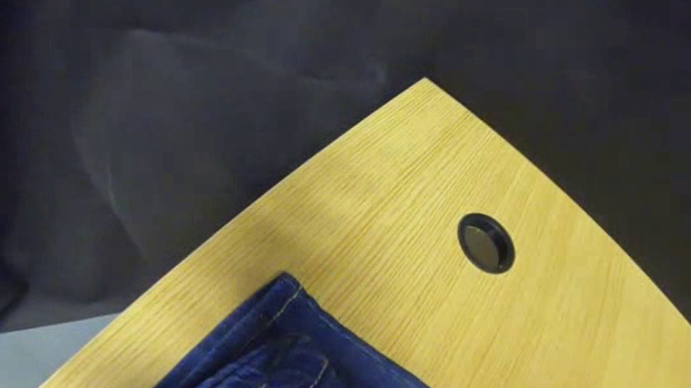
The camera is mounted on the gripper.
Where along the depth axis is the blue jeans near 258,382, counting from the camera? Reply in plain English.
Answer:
About 17.2 cm from the camera.
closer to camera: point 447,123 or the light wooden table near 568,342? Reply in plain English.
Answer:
The light wooden table near 568,342 is in front.
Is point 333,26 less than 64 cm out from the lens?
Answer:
Yes
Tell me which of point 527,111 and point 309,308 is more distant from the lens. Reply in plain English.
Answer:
Point 527,111 is the farther one.
